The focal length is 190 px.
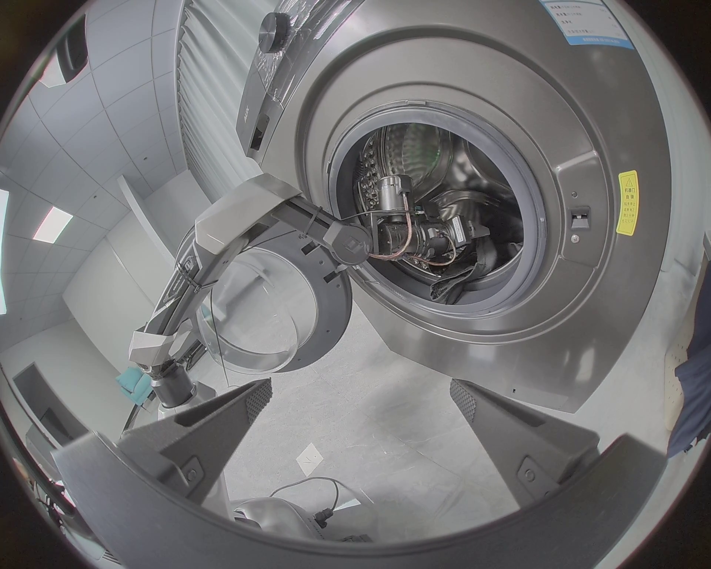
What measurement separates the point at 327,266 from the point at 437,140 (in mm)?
391

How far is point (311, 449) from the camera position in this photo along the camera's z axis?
1.785 ft

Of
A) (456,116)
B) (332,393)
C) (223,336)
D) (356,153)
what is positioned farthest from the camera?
(332,393)

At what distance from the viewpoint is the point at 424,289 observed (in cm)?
36.9

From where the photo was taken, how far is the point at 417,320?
414 millimetres

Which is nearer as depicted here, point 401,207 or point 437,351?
point 401,207

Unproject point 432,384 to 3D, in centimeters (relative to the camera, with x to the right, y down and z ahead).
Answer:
(23.2, 30.5, 52.1)

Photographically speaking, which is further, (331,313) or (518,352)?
(331,313)

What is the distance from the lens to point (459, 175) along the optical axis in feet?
1.27

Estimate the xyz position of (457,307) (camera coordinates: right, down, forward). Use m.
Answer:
(0.170, 0.039, 0.299)

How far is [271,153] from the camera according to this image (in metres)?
0.31

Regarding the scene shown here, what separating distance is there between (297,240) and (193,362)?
9.536 ft

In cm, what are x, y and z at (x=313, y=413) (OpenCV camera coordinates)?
(-17.0, 52.4, 67.8)

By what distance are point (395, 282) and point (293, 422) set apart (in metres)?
0.75

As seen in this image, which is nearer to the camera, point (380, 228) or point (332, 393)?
point (380, 228)

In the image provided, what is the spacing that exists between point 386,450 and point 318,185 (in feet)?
2.17

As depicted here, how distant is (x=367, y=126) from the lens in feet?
0.57

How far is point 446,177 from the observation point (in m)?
0.42

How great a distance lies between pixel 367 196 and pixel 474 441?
592mm

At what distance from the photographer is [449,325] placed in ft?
1.16

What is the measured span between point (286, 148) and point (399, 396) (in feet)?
2.29

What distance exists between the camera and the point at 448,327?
35.5 cm

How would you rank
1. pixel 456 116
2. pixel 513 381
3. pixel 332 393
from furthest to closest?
1. pixel 332 393
2. pixel 513 381
3. pixel 456 116
